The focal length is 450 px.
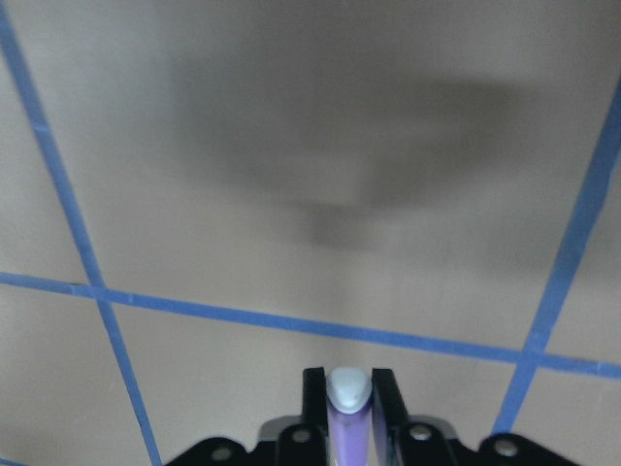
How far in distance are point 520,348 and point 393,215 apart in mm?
99

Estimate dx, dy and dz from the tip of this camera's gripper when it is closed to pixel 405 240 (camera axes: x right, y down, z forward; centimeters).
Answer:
(2.9, -5.5, 4.5)

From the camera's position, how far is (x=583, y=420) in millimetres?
244

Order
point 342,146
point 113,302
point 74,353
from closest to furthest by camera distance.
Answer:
point 342,146 < point 113,302 < point 74,353

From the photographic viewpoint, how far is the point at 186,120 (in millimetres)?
193

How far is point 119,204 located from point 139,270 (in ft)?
0.137

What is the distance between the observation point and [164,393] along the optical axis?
305mm

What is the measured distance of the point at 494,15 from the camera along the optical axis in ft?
0.490

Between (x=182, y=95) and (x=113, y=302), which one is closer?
(x=182, y=95)

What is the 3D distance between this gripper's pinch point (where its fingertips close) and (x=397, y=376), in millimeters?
102

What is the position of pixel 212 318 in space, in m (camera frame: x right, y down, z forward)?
(-0.058, 0.048, 0.258)

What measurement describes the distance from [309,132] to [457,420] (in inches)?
7.52

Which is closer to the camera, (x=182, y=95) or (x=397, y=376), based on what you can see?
(x=182, y=95)

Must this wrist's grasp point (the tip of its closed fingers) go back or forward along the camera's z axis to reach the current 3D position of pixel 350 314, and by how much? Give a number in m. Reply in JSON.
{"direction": "forward", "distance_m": 0.076}

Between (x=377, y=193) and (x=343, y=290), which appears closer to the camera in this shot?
(x=377, y=193)

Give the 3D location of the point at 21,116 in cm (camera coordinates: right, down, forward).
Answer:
(-13.5, -5.5, 20.8)

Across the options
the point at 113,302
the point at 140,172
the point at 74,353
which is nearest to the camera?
the point at 140,172

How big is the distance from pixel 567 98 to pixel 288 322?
0.167m

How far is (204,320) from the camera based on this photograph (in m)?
0.260

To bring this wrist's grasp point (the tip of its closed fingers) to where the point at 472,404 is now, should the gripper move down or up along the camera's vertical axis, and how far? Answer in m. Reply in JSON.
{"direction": "down", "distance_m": 0.038}

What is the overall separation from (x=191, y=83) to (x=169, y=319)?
143 millimetres

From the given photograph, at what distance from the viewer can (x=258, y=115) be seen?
18.5 cm

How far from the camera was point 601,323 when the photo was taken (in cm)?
20.9

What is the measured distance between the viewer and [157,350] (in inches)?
11.14

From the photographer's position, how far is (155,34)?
0.174 metres

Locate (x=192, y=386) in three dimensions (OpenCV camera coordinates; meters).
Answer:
(-0.079, 0.100, 0.295)

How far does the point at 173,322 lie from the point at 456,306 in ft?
0.527
